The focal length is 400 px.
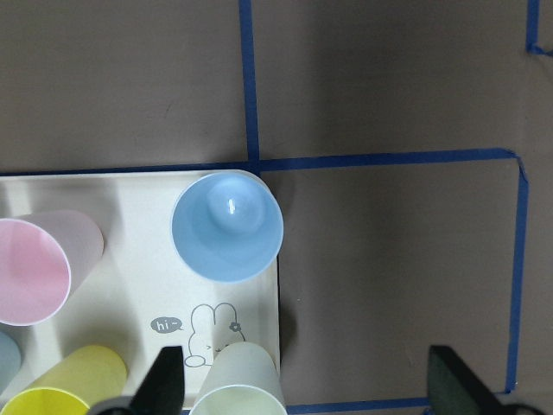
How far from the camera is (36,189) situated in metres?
0.342

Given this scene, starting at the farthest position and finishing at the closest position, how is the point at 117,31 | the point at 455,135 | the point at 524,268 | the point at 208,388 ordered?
1. the point at 524,268
2. the point at 455,135
3. the point at 117,31
4. the point at 208,388

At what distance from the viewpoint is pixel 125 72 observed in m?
0.329

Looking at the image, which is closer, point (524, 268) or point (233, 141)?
point (233, 141)

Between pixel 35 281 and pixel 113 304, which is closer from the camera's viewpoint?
pixel 35 281

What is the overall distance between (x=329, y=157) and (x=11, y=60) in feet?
0.898

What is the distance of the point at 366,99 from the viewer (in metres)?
0.340

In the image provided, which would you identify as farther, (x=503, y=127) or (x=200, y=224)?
(x=503, y=127)

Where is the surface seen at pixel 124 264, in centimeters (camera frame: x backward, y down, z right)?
(-35.8, 4.9, -13.7)

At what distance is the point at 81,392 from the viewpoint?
0.964 feet

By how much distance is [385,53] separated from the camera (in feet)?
1.094

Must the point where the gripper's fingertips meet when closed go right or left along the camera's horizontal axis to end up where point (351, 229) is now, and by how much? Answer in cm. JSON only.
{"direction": "right", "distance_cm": 5.3}

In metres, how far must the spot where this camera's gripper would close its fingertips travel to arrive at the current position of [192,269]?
0.137

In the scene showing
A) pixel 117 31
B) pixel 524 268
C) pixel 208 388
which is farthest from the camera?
pixel 524 268

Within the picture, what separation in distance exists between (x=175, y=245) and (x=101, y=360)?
153 mm

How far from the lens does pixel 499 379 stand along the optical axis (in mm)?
393

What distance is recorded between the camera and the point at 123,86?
13.04 inches

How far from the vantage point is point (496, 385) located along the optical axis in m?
0.394

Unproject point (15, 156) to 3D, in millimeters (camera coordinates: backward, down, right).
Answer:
(-339, -45, -223)

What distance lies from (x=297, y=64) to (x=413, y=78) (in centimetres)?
9.8

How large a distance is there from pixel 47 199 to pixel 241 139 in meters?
0.174

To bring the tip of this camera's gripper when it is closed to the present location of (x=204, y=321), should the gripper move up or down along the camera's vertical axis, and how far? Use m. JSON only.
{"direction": "down", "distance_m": 0.046}

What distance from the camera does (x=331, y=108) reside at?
0.340 m

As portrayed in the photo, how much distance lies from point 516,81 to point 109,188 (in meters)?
0.360

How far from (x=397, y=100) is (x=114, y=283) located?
295 mm

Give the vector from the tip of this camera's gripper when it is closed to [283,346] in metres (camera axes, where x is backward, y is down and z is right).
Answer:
(-0.220, 0.072, -0.008)

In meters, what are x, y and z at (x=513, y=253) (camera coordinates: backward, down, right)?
(-0.369, 0.041, 0.217)
